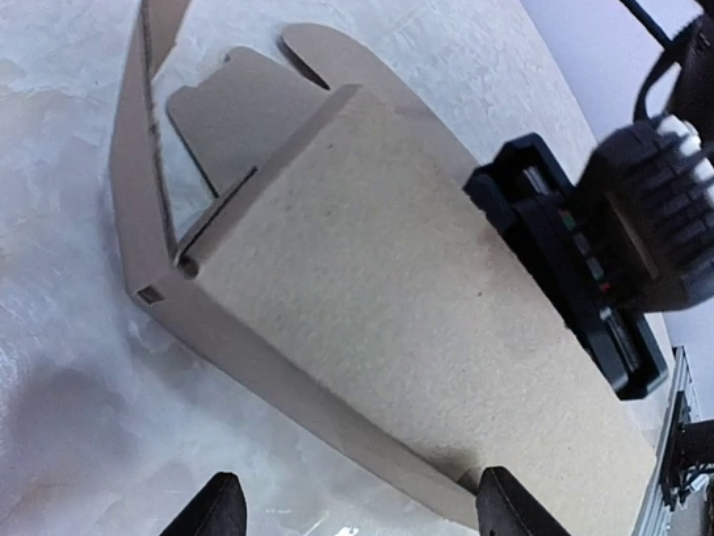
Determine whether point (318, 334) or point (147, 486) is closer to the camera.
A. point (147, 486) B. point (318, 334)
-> B.
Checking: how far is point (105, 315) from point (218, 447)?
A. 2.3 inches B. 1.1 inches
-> A.
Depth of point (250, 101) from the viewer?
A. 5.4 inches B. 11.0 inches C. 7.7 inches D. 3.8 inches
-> C.
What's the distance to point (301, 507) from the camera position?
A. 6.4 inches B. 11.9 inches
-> A.
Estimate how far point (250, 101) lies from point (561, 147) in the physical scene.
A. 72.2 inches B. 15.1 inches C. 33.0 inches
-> B.
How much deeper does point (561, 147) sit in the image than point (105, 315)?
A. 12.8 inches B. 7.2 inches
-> A.
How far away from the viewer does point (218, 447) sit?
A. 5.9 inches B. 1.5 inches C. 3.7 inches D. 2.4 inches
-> A.
